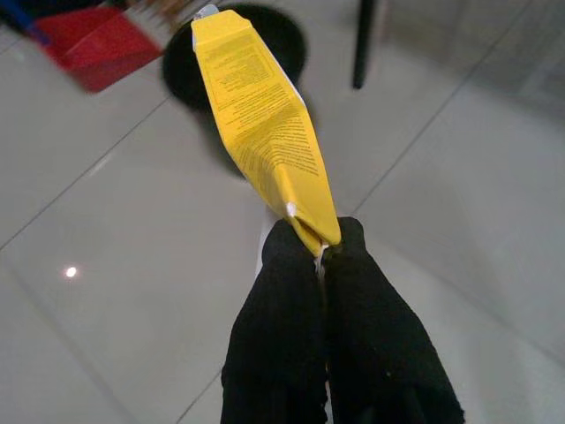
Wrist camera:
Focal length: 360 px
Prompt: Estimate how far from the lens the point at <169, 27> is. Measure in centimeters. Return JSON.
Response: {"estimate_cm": 96.2}

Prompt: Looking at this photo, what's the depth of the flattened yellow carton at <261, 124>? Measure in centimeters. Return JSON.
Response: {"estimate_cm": 13.0}

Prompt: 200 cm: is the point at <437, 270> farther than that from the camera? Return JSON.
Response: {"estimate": false}

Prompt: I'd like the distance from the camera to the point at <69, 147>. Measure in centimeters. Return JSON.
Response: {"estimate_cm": 84.3}

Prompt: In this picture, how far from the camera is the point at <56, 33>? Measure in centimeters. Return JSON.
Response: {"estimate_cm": 94.1}

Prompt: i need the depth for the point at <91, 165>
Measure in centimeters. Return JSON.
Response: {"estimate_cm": 82.2}

